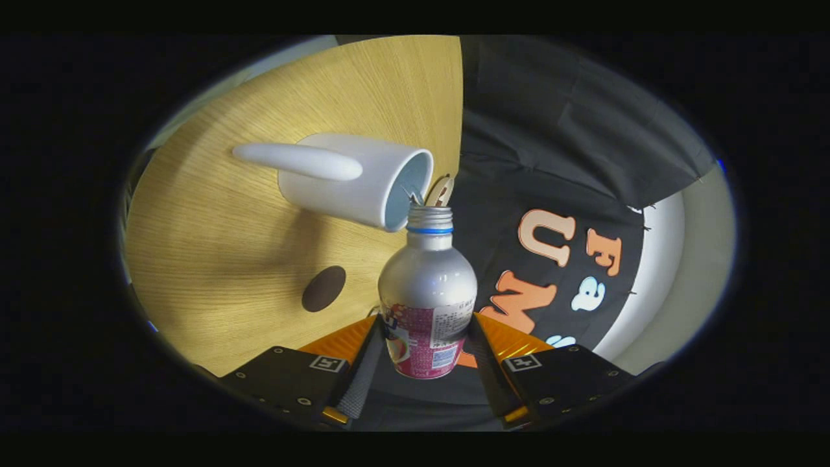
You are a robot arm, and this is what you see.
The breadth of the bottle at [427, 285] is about 5.8 centimetres.
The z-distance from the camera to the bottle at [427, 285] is 10.5 centimetres.
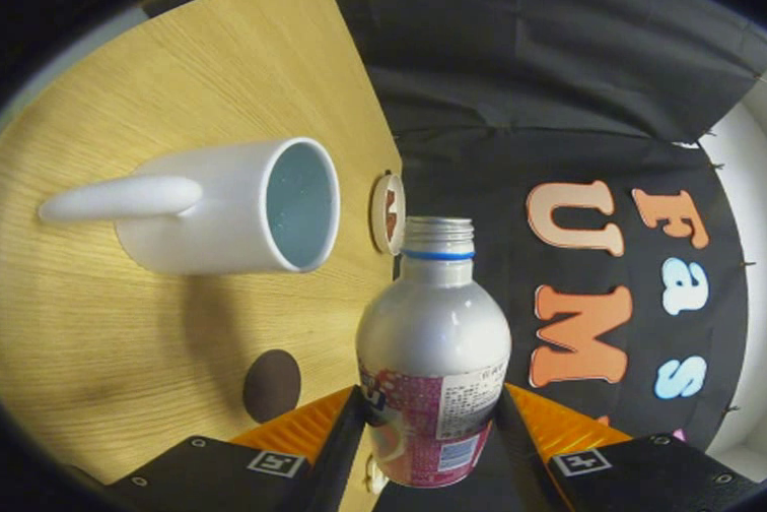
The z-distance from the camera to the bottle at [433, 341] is 10.5 centimetres.
